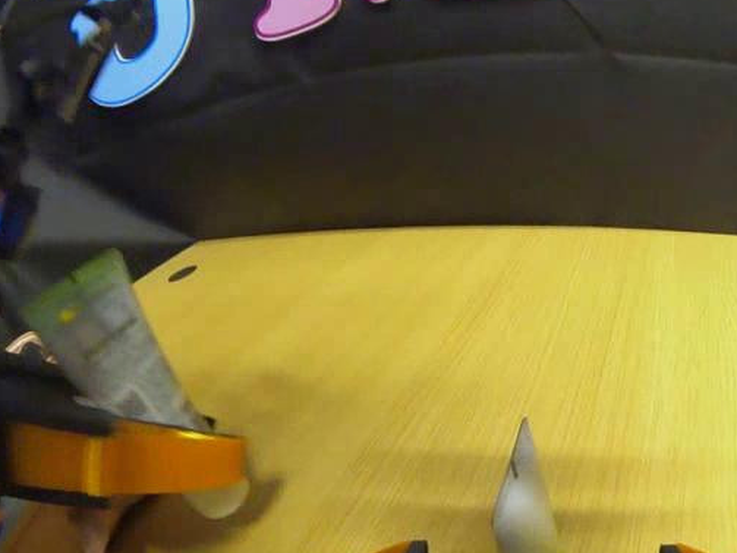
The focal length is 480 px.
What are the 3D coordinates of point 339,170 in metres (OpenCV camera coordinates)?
(-0.046, -0.157, 0.610)

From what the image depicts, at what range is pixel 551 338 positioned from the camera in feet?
1.090

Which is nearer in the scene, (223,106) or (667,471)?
(667,471)

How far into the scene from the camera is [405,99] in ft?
1.619

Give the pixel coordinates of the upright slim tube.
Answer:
[528,528]

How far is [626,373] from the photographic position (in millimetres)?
271

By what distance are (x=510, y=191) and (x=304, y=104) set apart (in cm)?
28.5

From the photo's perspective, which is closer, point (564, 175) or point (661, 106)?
point (661, 106)

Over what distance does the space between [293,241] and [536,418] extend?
0.538 meters

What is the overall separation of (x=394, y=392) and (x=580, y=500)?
16.4 centimetres

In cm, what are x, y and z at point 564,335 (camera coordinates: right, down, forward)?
(14.9, 5.0, 33.1)

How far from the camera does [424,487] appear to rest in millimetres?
241

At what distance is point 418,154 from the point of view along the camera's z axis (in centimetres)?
54.1

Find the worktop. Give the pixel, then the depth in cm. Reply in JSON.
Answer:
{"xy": [621, 371], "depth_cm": 27.4}

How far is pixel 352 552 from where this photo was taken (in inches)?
8.41

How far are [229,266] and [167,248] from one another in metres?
0.272

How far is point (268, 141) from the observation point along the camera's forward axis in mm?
617

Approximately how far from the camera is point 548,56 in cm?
39.1

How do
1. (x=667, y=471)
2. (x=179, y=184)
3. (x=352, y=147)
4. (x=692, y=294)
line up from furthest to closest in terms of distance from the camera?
(x=179, y=184) → (x=352, y=147) → (x=692, y=294) → (x=667, y=471)
